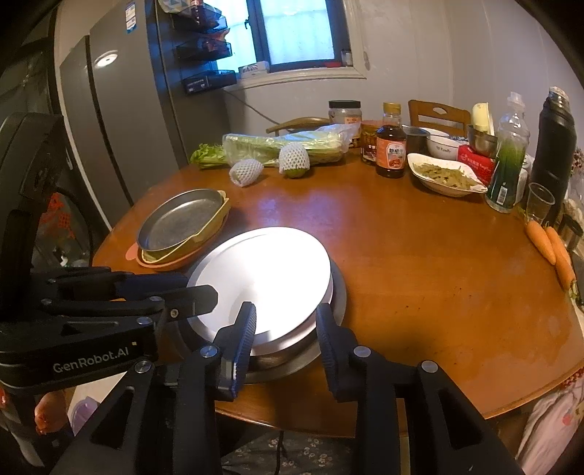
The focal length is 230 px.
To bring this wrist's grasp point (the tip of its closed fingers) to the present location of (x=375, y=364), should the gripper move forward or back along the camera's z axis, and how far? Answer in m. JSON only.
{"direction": "back", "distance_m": 0.060}

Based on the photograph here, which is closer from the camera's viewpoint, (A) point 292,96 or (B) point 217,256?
(B) point 217,256

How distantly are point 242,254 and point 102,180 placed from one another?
1.484 metres

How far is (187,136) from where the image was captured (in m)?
0.936

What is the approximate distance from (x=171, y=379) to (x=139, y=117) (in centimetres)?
114.9

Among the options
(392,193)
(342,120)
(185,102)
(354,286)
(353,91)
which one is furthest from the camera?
(353,91)

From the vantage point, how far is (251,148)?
18.42 inches

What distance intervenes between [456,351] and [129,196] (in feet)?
4.936

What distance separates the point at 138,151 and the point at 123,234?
31.40 inches

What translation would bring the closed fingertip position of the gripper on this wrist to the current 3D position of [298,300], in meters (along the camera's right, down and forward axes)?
(0.005, -0.004, 0.014)

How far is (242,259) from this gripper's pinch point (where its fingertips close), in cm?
7.3

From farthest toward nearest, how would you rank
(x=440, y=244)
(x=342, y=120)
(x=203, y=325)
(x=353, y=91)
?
1. (x=353, y=91)
2. (x=342, y=120)
3. (x=440, y=244)
4. (x=203, y=325)

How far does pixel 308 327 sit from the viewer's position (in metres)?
0.125

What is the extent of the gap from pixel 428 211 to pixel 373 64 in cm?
127.9

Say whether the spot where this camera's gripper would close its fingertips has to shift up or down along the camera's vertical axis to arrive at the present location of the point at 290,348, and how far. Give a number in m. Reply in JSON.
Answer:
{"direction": "down", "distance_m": 0.021}

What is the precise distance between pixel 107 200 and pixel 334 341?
1654mm

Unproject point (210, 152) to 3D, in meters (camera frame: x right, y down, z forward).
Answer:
(-0.198, -0.250, 0.515)

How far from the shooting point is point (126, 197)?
1084 millimetres

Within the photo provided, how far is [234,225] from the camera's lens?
32.9 cm

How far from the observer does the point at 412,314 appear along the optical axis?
0.182 metres

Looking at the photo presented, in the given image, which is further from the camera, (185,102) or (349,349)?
(185,102)

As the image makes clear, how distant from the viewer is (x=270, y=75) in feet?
3.628

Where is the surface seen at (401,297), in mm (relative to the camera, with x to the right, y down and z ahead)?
(111, 47, 199)

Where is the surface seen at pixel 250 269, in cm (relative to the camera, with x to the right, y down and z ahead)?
(-3.1, 1.6, 18.4)

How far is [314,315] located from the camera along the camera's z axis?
124 mm

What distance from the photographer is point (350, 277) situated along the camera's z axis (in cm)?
22.8

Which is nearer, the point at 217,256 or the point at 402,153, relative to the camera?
the point at 217,256
